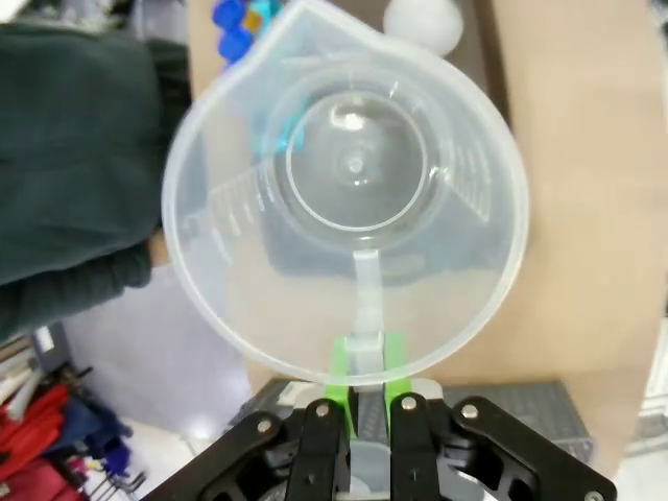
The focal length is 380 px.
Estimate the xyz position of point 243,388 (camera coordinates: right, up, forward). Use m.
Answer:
(-0.453, -0.651, 1.752)

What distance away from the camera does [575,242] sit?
1.224ft

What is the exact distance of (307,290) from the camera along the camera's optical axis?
0.510 ft

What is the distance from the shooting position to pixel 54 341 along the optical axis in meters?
2.037

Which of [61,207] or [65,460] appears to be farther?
[65,460]

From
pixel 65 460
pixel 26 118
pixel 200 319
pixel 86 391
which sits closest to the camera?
pixel 26 118

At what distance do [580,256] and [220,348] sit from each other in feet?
5.387

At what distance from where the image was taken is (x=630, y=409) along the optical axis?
0.397 metres

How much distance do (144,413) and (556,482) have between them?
259.3 cm

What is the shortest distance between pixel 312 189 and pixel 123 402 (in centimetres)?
261.1

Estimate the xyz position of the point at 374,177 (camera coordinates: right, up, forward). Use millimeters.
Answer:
(19, 39, 185)

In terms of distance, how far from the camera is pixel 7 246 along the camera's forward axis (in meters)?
0.302

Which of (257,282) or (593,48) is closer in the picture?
(257,282)

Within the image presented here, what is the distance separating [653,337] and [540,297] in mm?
194

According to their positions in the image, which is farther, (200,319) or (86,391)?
(86,391)

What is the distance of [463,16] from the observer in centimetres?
33.8

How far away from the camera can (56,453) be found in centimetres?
181.0

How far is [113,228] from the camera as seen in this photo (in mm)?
452

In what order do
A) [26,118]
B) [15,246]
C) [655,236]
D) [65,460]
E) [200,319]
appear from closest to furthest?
[26,118]
[15,246]
[655,236]
[200,319]
[65,460]

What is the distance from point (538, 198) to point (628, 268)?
0.498 ft

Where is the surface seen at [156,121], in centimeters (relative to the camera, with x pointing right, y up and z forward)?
(-25.5, 19.1, 47.3)

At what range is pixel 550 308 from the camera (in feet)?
1.313

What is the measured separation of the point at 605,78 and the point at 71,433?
9.301 ft
